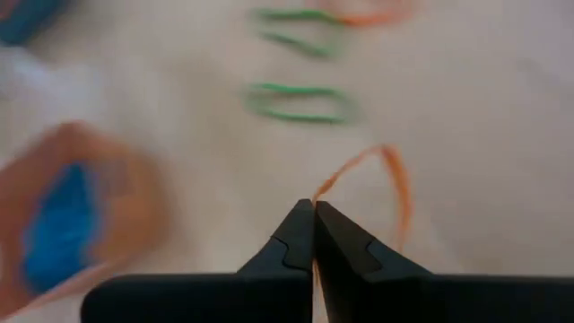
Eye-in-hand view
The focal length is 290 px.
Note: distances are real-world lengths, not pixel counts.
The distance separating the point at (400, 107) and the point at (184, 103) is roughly 17 cm.
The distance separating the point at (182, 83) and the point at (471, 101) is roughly 22 cm.
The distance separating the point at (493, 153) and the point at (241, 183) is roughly 16 cm.
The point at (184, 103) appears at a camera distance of 25 cm.
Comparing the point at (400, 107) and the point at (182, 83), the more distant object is the point at (182, 83).
